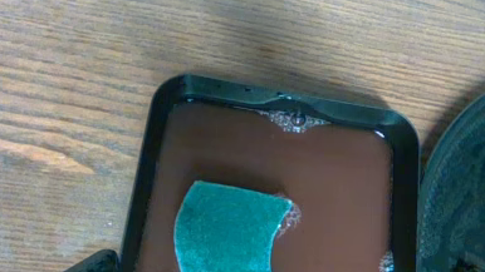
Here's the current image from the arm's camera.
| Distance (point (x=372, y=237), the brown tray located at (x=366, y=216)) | 0.016 metres |
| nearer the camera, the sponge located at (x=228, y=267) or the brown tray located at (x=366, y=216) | the sponge |
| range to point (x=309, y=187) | 0.299 metres |
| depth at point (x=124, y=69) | 0.317 metres |
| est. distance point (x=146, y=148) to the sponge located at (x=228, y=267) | 0.091 metres |
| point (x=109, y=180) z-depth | 0.294 metres |
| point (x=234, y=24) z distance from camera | 0.337 metres |
